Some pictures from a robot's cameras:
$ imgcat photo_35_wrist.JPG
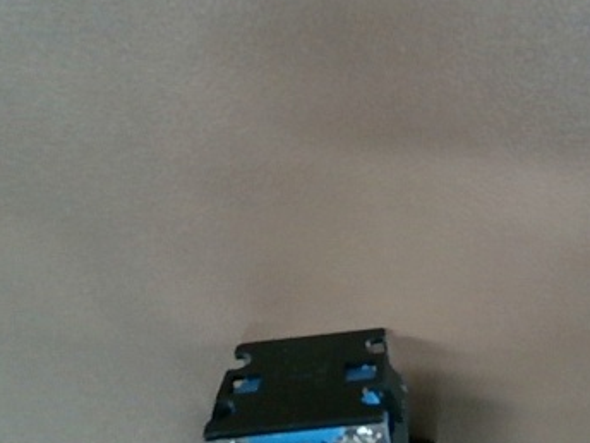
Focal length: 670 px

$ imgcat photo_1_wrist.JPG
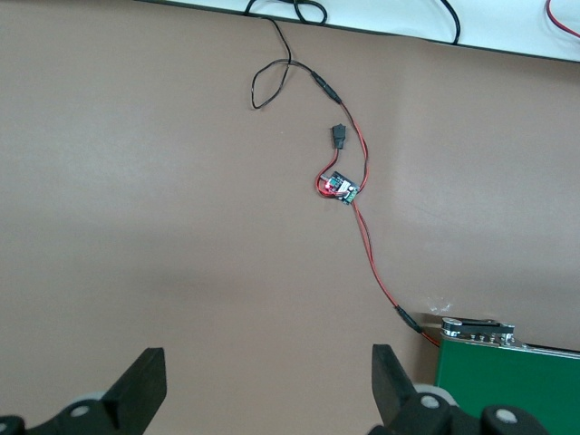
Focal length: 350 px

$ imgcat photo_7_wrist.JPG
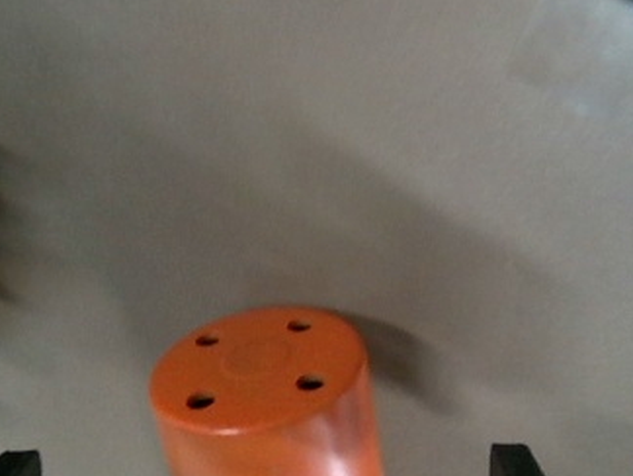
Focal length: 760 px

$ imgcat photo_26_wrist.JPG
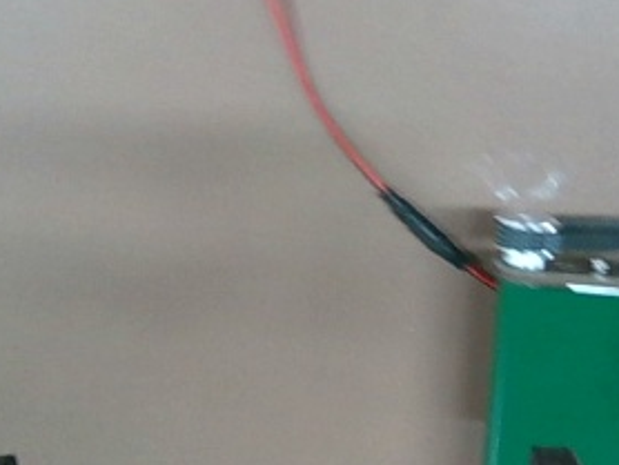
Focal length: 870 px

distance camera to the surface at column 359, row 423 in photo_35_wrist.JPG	11.7 centimeters
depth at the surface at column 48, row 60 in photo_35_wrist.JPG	11.9 centimeters
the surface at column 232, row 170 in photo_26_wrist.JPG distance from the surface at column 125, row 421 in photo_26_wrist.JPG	16.3 centimeters
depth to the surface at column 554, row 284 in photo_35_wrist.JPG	12.5 centimeters
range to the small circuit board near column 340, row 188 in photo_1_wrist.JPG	56.6 centimeters
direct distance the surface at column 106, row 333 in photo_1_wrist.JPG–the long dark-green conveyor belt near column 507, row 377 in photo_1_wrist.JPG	63.9 centimeters
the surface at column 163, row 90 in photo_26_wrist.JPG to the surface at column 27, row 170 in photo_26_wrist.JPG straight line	9.2 centimeters
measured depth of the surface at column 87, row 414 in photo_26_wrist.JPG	51.7 centimeters
